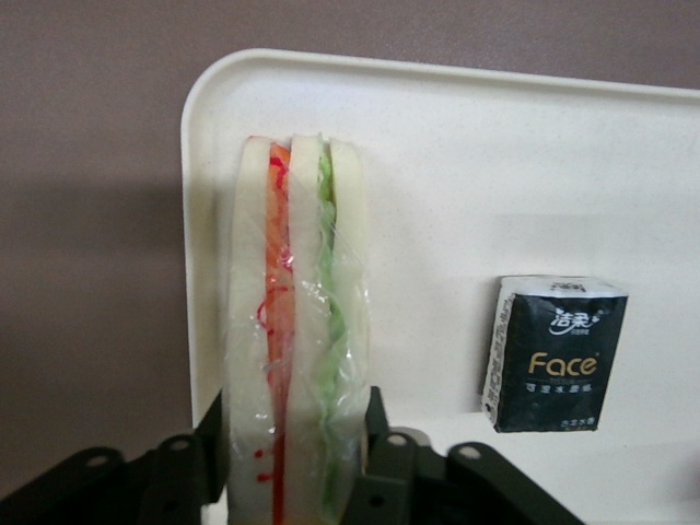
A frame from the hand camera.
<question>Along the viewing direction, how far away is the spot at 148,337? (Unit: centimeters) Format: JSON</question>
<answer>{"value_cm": 21.0}</answer>
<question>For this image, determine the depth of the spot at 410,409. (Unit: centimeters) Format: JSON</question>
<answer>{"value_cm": 22.8}</answer>
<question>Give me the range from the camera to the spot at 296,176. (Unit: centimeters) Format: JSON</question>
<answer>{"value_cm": 14.8}</answer>
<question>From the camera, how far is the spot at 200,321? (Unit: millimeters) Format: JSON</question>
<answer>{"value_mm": 203}</answer>
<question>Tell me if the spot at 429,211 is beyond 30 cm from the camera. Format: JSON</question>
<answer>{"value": false}</answer>
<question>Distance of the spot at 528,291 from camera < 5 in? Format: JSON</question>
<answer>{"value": false}</answer>
